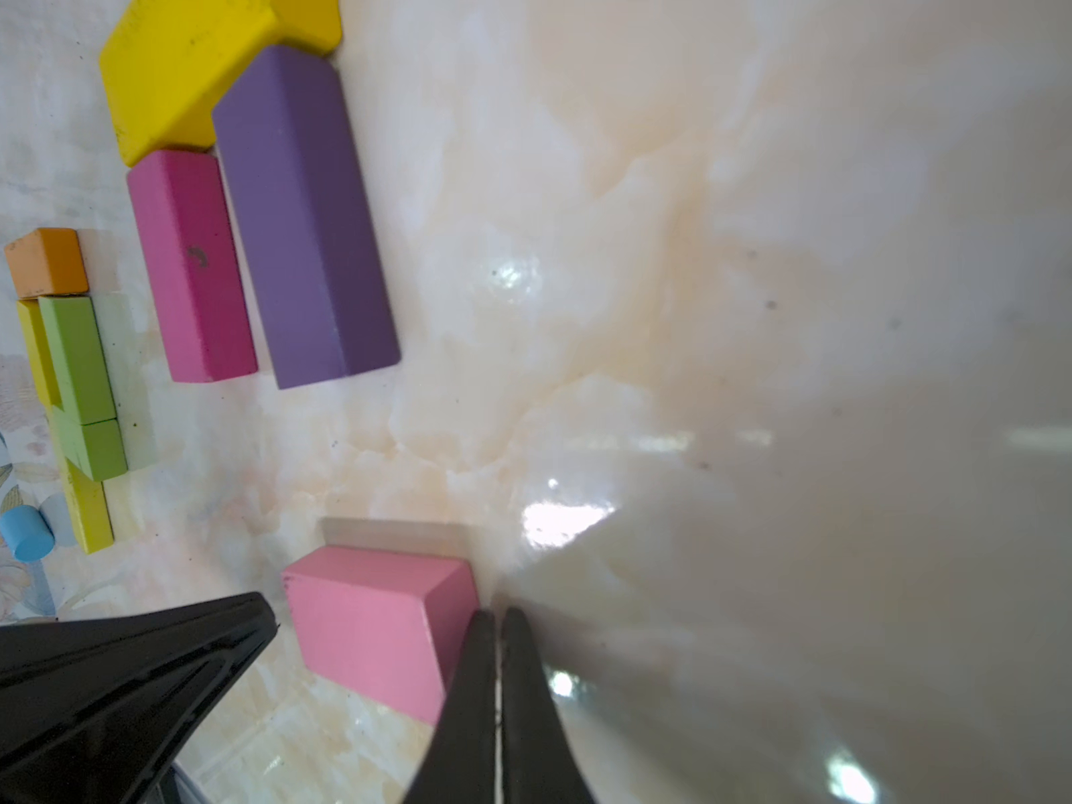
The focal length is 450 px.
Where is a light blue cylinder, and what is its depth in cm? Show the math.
Position in the image: (25, 533)
Endpoints: (14, 508), (40, 559)
Size in the image = √((40 - 14)² + (559 - 508)²) = 57 px
Actual size ≈ 5.6 cm
Depth = focal length · actual size / size in the image = 450 · 5.6 / 57 = 44.2 cm
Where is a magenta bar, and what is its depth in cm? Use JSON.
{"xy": [191, 264], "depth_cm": 12.7}
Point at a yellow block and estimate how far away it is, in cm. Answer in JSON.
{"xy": [185, 70], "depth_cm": 10.6}
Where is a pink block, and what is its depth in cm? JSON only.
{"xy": [378, 627], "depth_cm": 9.7}
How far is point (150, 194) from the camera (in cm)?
12.9
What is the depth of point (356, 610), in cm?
10.1
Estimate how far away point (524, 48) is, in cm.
7.3
